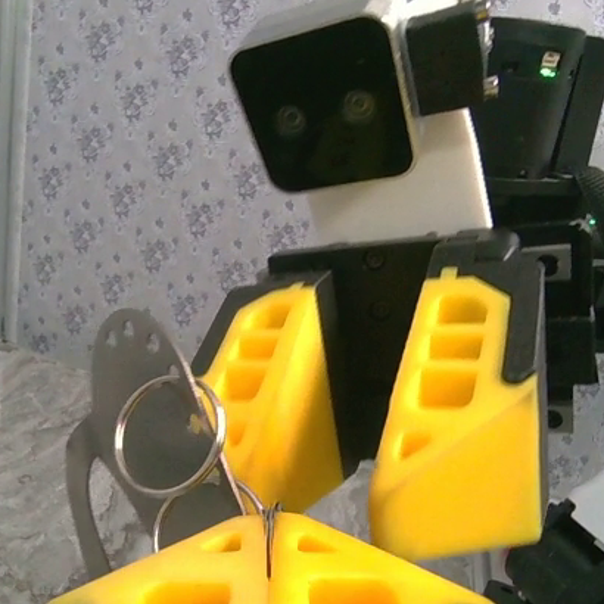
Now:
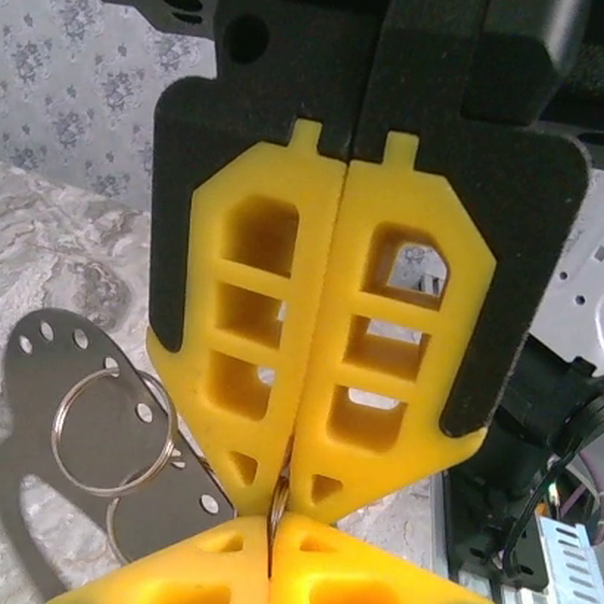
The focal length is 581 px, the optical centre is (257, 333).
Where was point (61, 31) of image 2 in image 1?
[141, 265]
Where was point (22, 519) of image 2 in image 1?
out of view
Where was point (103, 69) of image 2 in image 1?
[174, 294]
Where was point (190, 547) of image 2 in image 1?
on the gripper
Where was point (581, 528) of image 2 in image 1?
out of view
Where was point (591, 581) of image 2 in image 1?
out of view
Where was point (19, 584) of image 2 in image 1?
out of view
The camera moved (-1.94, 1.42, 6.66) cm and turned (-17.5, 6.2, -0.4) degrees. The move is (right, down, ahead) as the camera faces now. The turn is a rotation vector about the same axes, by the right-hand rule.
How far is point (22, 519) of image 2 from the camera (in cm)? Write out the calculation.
In image 1: out of view, so can't triangulate
Depth by eye ≈ 34.2 cm
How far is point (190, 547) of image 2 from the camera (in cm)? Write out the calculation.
In image 1: it moves with the camera, so can't triangulate
Depth by eye ≈ 7.9 cm
